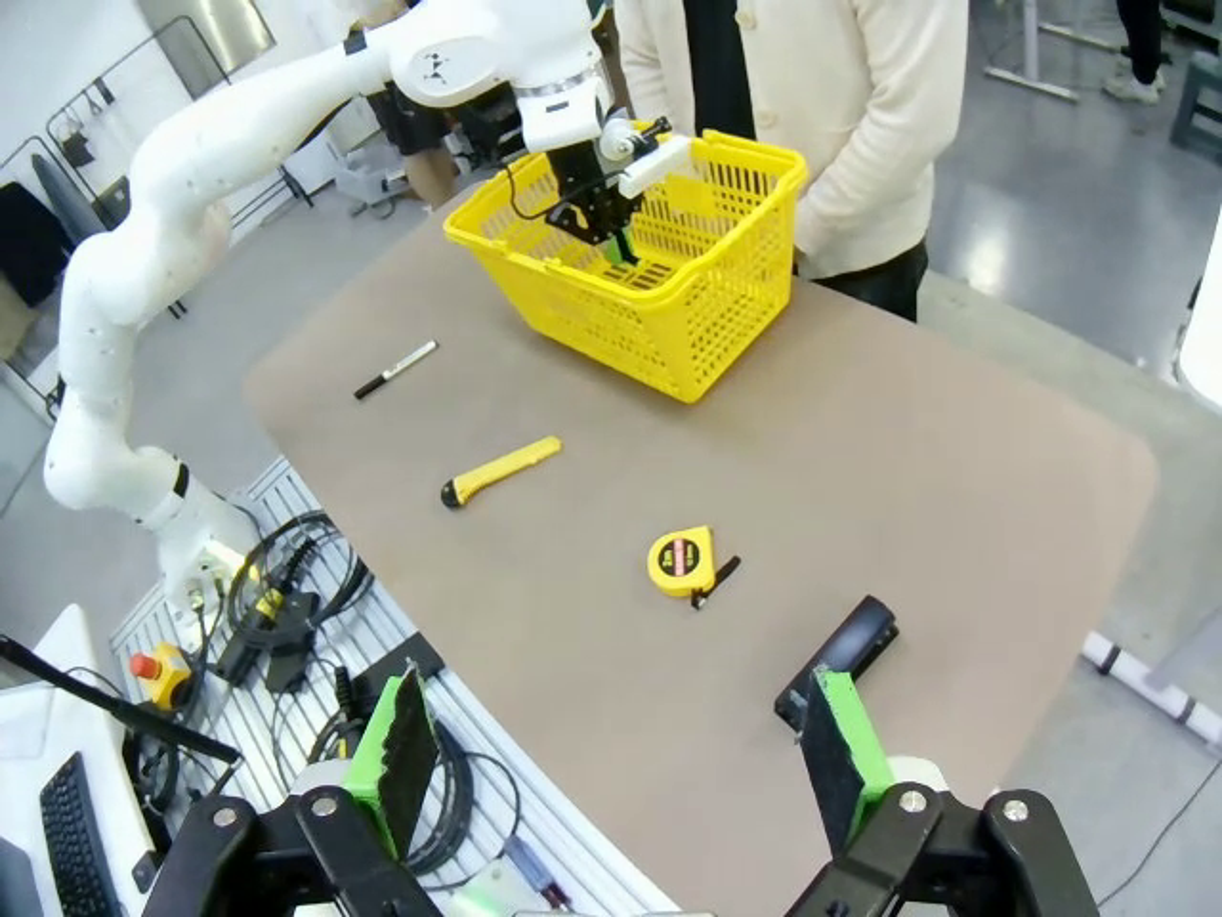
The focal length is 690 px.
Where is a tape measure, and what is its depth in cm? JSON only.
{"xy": [682, 558], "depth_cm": 61.2}
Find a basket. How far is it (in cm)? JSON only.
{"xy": [669, 316], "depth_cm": 59.5}
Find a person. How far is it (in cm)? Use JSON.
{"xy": [841, 98], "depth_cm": 68.6}
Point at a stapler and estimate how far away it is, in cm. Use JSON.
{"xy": [854, 637], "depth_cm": 49.1}
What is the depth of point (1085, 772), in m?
1.10
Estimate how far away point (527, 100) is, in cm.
54.5
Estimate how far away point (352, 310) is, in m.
1.07
